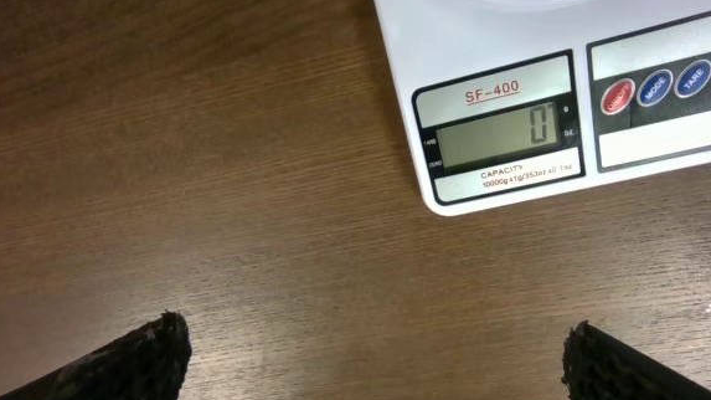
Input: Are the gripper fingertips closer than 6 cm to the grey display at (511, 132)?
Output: no
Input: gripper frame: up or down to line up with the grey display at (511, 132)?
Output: In gripper coordinates, pointing straight at the grey display at (511, 132) requires the gripper to move up.
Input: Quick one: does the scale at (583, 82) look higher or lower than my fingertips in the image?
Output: The scale at (583, 82) is higher in the image.
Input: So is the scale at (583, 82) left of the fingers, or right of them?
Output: The scale at (583, 82) is positioned to the gripper's right.
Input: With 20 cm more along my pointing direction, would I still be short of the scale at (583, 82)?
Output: no
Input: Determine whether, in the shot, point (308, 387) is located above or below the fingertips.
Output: In the shot, point (308, 387) is below the fingertips.
